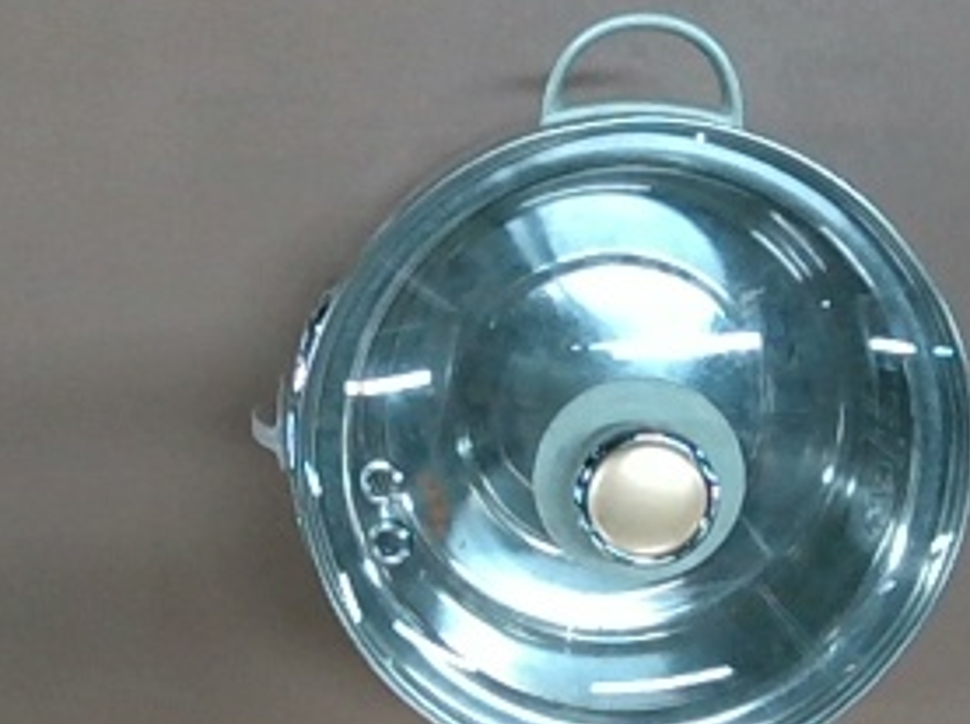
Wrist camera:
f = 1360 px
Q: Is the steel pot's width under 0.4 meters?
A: yes
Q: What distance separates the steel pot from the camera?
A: about 0.438 meters
